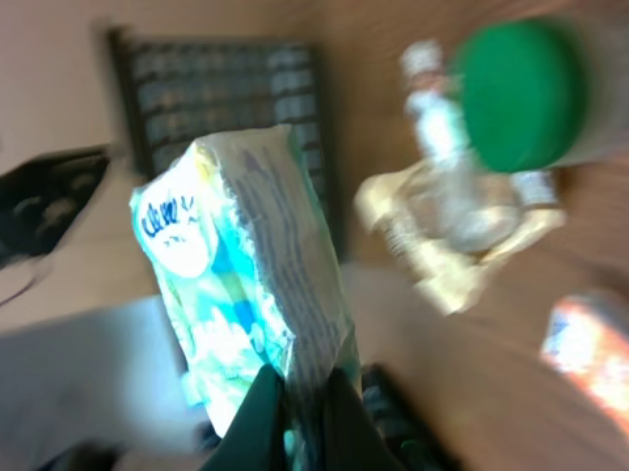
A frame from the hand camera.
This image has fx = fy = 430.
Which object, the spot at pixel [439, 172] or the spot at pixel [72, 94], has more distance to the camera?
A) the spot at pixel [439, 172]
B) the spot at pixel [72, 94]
B)

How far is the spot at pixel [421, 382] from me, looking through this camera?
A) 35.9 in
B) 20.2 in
B)

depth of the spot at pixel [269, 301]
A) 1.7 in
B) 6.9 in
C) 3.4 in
C)

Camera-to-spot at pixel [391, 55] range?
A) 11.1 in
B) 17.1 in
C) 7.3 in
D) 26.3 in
B)

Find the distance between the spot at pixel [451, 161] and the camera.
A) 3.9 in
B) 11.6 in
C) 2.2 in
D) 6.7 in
B)

